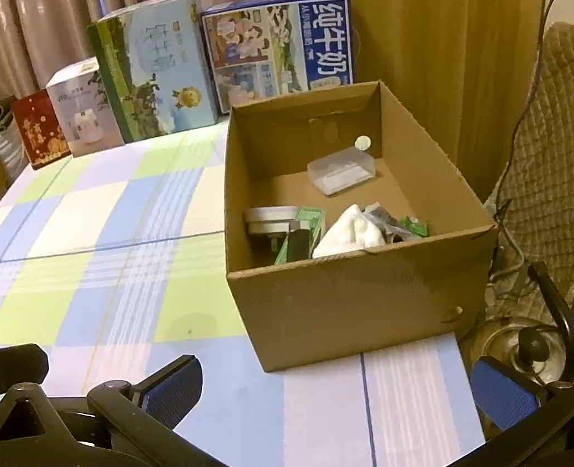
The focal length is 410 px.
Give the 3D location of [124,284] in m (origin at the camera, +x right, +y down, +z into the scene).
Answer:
(-0.211, 0.062, 0.503)

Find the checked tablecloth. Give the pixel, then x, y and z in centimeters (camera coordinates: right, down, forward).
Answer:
(106, 264), at (-25.3, 4.0, 53.8)

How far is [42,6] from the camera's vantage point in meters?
1.33

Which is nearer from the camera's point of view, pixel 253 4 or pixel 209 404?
pixel 209 404

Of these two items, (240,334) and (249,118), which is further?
(249,118)

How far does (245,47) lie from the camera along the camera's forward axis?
73.0 centimetres

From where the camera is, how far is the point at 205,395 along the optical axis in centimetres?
36.4

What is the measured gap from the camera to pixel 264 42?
2.366ft

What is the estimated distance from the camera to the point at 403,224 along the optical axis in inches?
18.82

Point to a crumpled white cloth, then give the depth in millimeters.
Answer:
(351, 231), 395 millimeters

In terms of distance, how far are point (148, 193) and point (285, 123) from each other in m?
0.26

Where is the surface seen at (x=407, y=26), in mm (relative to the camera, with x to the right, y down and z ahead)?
(244, -447, 778)

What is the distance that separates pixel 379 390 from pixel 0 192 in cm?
165.7

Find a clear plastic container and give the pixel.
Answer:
(341,172)

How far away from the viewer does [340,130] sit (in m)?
0.58

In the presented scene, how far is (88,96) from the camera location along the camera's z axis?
28.93 inches

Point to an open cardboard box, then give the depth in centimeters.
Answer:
[354, 297], 31.8 centimeters

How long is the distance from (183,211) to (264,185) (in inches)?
4.96

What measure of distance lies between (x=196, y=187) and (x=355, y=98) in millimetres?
279

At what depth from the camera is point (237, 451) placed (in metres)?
0.32
